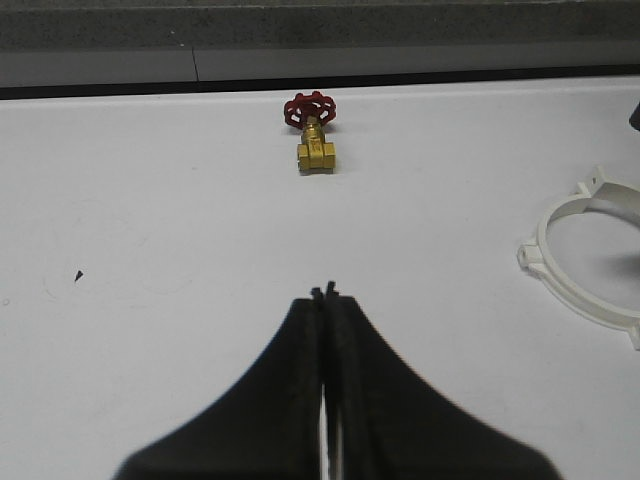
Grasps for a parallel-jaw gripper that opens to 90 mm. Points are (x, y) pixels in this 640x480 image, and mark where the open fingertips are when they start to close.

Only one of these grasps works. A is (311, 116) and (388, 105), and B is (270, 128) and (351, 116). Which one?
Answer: B

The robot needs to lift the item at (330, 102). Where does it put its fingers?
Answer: [[267, 127], [353, 118]]

